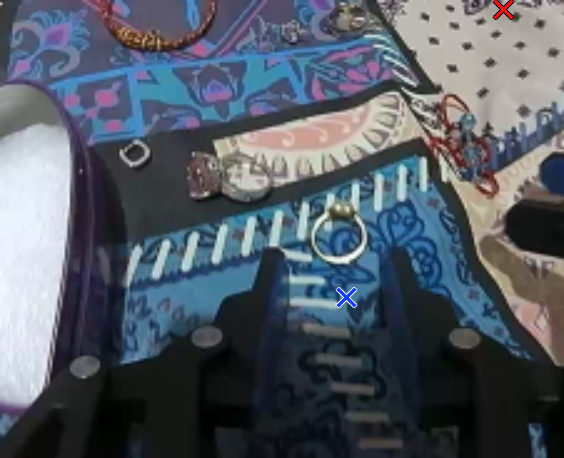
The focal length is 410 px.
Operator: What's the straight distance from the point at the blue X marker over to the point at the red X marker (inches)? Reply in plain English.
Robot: It comes to 7.5 inches.
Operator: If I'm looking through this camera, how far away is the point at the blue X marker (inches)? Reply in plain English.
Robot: The point at the blue X marker sits about 5.1 inches away.
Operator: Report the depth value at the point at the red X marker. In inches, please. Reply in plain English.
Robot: Somewhere near 7.4 inches.
